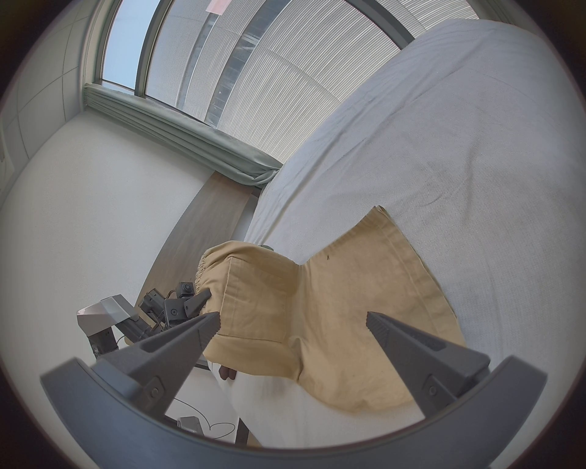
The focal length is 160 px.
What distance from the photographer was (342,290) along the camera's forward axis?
0.25 metres

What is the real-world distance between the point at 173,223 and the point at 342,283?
3.811ft

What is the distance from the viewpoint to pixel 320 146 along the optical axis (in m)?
0.68

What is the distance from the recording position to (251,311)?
0.744 feet

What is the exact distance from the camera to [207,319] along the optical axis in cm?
7.7

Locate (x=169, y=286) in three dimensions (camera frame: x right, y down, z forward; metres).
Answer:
(-0.732, 0.304, 0.764)

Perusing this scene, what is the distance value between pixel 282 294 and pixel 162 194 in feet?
4.12

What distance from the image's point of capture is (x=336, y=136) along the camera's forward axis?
56.6 centimetres

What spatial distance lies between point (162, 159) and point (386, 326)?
1.71m

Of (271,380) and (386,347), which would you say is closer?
(386,347)

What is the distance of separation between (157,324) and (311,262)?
349 millimetres

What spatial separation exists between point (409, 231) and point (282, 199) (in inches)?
25.13

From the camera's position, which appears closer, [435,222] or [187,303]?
[435,222]

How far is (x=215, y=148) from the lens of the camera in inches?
43.73

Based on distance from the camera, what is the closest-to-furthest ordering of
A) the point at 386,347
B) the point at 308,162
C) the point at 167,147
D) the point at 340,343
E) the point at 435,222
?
the point at 386,347 → the point at 435,222 → the point at 340,343 → the point at 308,162 → the point at 167,147

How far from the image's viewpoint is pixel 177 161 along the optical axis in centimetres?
113.2

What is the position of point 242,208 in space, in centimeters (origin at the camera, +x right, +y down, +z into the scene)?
(-41.6, -21.9, 127.2)

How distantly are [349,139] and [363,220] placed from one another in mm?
360

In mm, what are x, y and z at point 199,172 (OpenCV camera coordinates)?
(-821, -549, 1217)

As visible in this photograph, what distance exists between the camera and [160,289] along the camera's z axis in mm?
730

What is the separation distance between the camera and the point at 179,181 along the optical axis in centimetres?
108.5

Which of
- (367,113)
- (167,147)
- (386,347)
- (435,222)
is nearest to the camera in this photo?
(386,347)

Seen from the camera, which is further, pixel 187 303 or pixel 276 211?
pixel 276 211
